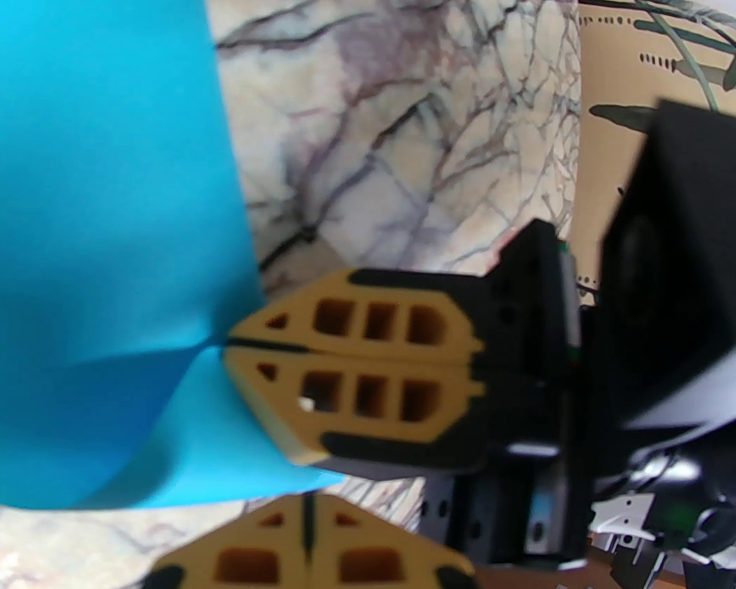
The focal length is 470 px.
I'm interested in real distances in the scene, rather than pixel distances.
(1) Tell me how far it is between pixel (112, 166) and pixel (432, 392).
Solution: 8.9 centimetres.
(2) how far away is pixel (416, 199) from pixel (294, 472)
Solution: 12.1 centimetres.
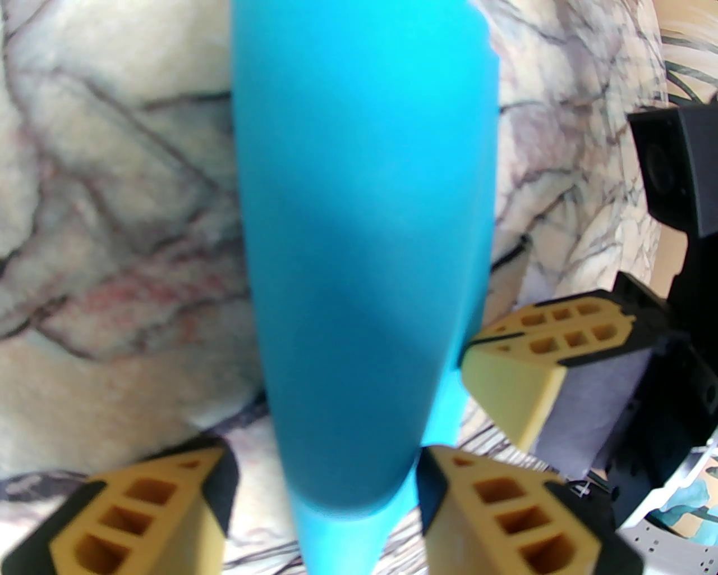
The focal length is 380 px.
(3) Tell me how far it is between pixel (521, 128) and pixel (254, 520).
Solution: 16.1 centimetres.
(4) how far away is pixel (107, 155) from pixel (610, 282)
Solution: 30.8 centimetres.
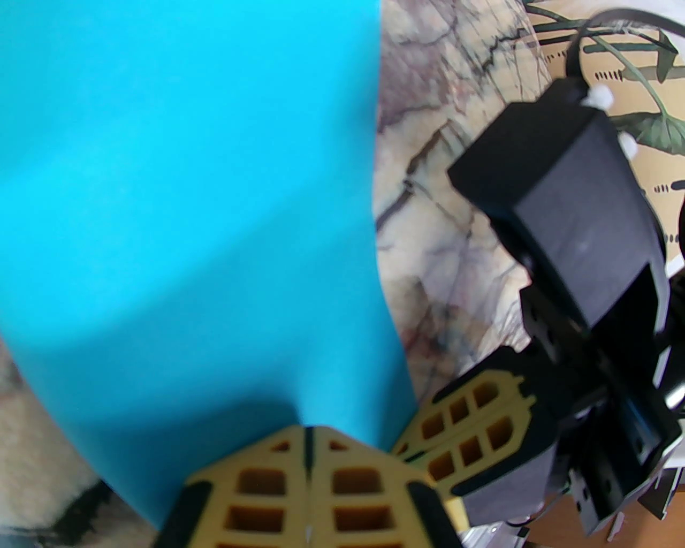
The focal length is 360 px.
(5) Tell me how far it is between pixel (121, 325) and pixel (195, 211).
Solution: 2.9 centimetres.
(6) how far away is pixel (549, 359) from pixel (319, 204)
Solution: 9.2 centimetres.
